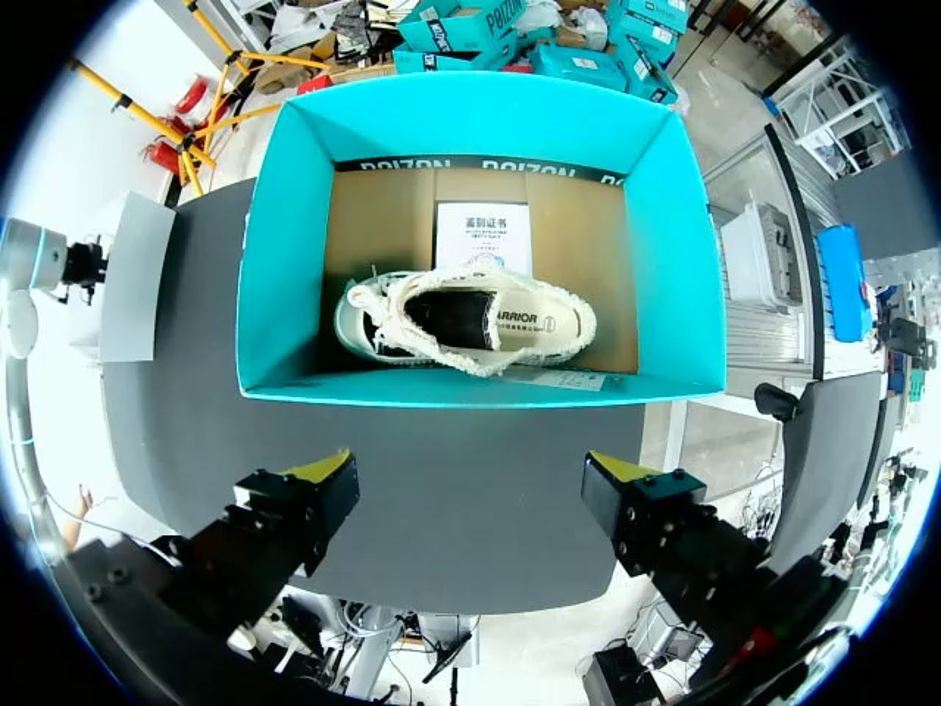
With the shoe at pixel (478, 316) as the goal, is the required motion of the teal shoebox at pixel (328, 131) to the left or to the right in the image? right
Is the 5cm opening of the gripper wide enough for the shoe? no
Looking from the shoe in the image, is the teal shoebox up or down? up
